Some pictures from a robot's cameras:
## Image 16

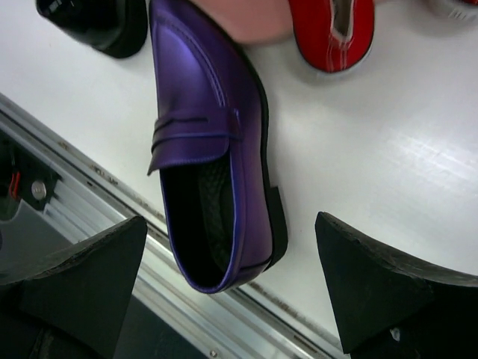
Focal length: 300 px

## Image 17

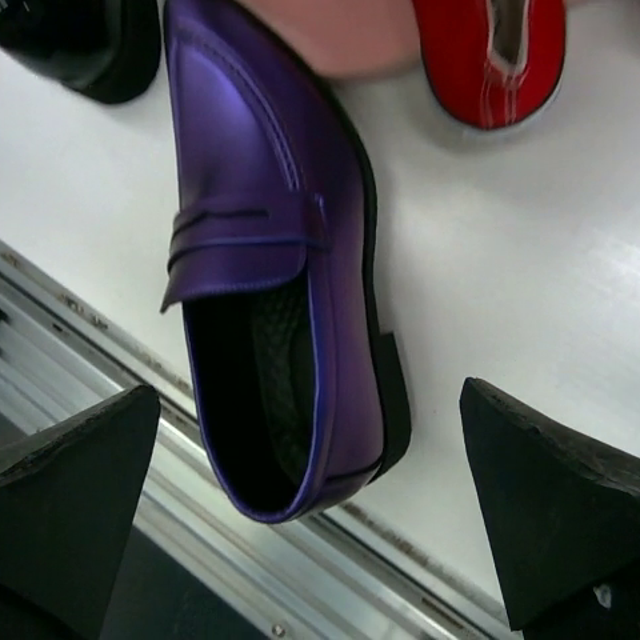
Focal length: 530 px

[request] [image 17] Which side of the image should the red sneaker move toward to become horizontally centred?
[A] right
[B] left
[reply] B
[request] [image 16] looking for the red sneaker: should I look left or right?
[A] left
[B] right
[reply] B
